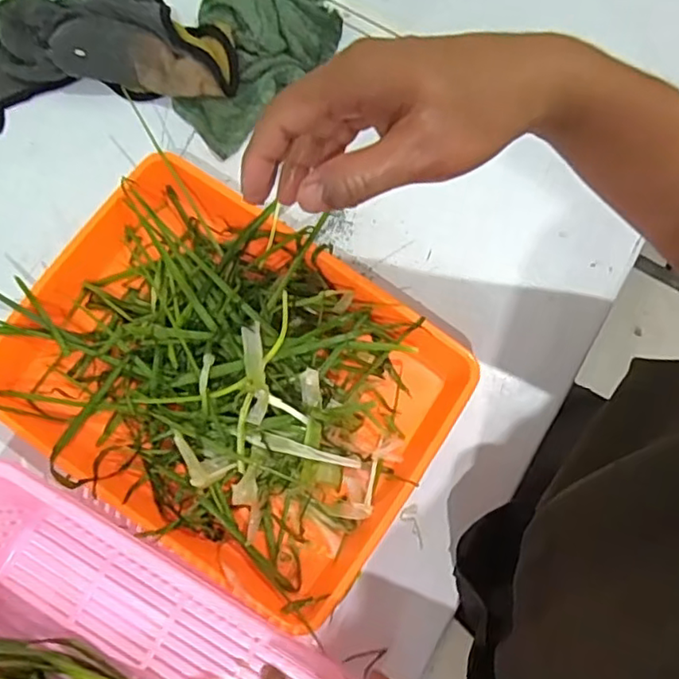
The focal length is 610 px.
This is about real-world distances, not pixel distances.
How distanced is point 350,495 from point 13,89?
459 millimetres

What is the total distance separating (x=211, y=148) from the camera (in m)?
0.537

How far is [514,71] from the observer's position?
0.267m

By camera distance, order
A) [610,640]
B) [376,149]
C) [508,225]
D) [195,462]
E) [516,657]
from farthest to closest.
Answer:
1. [508,225]
2. [195,462]
3. [516,657]
4. [376,149]
5. [610,640]

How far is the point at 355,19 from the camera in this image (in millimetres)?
569

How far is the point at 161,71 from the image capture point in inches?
20.77

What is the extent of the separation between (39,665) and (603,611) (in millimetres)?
379

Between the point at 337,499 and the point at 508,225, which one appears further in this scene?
the point at 508,225

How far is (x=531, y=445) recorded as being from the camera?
48.9 cm

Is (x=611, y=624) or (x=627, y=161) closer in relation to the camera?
(x=611, y=624)

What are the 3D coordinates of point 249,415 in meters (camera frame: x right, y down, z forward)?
(-0.065, 0.055, 0.438)

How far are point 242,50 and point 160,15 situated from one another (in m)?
0.079

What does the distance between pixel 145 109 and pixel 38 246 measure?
0.153m

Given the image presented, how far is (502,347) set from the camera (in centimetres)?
50.5

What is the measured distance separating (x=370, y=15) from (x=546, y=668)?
542 mm

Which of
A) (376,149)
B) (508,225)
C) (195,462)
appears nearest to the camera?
(376,149)

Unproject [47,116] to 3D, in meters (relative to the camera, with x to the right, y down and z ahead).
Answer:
(-0.259, -0.197, 0.540)

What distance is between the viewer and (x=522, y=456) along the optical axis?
48.7 centimetres

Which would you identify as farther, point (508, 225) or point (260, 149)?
point (508, 225)

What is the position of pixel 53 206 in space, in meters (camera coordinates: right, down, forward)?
(-0.246, -0.114, 0.524)

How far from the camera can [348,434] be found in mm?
472

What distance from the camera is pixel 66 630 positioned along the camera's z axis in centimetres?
44.3

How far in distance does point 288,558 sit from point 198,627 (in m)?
0.084
